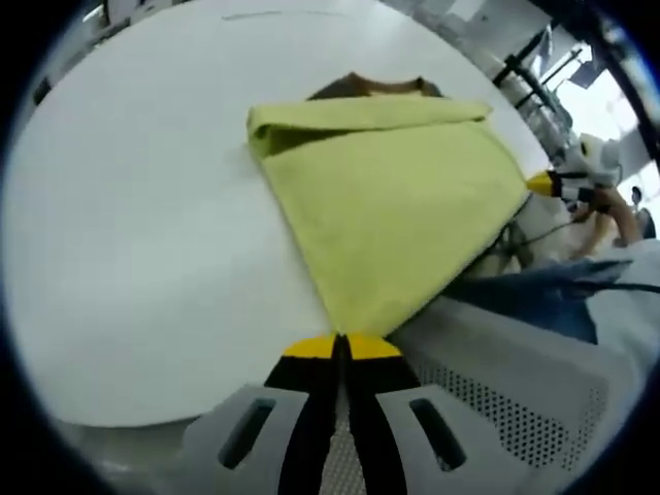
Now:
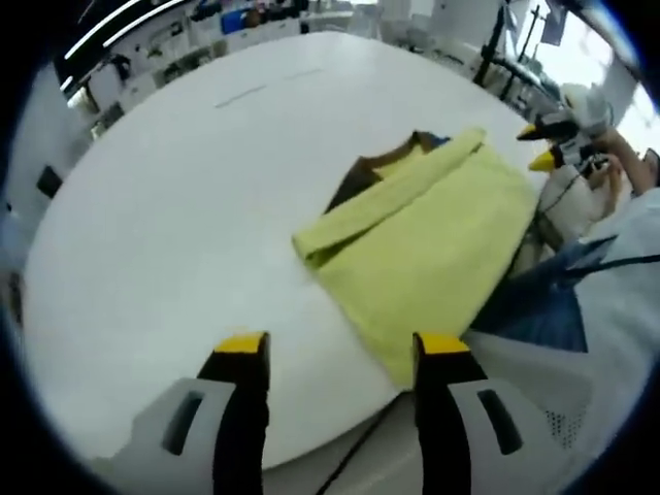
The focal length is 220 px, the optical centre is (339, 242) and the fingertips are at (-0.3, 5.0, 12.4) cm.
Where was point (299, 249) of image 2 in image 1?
[252, 123]
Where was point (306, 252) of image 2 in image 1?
[258, 123]
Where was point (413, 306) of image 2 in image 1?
[371, 233]
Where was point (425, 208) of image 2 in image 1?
[410, 142]
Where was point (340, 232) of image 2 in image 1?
[309, 120]
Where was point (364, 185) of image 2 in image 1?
[350, 94]
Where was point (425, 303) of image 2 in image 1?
[390, 236]
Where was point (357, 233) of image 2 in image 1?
[327, 130]
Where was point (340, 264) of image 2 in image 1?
[296, 157]
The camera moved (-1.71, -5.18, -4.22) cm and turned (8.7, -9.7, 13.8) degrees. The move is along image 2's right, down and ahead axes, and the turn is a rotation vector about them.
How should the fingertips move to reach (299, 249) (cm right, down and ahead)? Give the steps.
Match in image 1: (252, 123)
Lens distortion: too large to triangulate
Depth ≈ 19.0 cm
Right of the camera = (x - centre x) * depth / focal length = (299 - 339) * 19.0 / 220 = -3.5 cm
Down from the camera = (y - centre y) * depth / focal length = (249 - 242) * 19.0 / 220 = 0.6 cm
From the fingertips = (right, down, depth) - fingertips = (-3.5, 0.6, 19.0) - (-0.3, 5.0, 12.4) = (-3.2, -4.4, 6.6) cm
Is that point where the fingertips would close? no
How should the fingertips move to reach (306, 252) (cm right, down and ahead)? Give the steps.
Match in image 1: (258, 123)
Lens distortion: too large to triangulate
Depth ≈ 18.5 cm
Right of the camera = (x - centre x) * depth / focal length = (306 - 339) * 18.5 / 220 = -2.8 cm
Down from the camera = (y - centre y) * depth / focal length = (252 - 242) * 18.5 / 220 = 0.8 cm
From the fingertips = (right, down, depth) - fingertips = (-2.8, 0.8, 18.5) - (-0.3, 5.0, 12.4) = (-2.5, -4.2, 6.1) cm
Is that point where the fingertips would close? no
